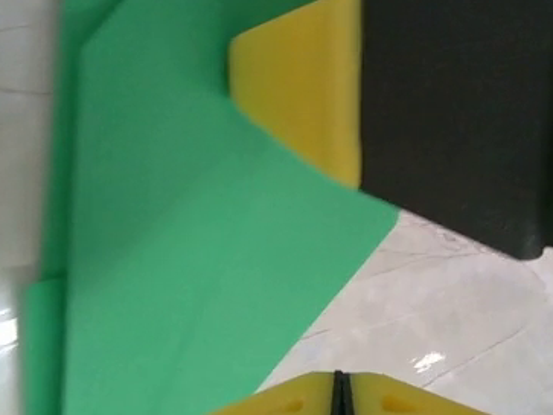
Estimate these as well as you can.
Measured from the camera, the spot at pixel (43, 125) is 113 millimetres away.
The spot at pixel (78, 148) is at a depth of 116 millimetres.
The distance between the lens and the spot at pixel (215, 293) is 143 millimetres.
